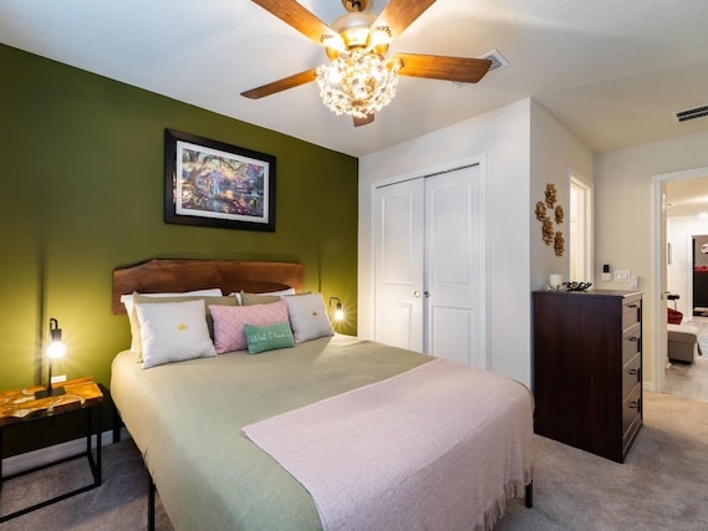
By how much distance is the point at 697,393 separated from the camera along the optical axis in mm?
3410

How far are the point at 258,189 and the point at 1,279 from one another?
6.08 ft

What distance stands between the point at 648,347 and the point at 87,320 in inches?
196

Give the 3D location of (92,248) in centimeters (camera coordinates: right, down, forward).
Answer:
(-179, -12, 223)

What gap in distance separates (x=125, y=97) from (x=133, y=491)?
8.44ft

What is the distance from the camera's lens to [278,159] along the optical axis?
3.26m

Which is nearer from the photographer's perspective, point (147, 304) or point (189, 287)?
point (147, 304)

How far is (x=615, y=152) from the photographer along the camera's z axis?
3779mm

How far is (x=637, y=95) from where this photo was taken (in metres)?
2.61

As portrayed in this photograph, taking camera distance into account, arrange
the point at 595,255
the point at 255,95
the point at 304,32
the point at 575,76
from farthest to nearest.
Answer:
the point at 595,255
the point at 575,76
the point at 255,95
the point at 304,32

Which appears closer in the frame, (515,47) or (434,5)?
(434,5)

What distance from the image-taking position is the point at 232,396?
147 centimetres

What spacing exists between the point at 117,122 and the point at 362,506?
280cm

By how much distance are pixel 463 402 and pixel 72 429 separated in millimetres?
2479

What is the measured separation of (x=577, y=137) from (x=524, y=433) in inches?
121

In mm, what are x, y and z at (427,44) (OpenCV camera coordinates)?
(424, -1297, 1997)

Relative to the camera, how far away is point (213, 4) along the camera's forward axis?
66.1 inches

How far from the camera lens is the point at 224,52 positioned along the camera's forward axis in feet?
6.77

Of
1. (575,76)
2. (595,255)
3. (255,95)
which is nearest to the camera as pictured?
(255,95)

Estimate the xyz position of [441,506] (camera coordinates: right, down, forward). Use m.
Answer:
(0.28, 0.78, 1.10)

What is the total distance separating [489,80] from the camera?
242cm

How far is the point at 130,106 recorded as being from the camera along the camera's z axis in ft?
7.87

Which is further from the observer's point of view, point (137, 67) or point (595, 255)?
point (595, 255)
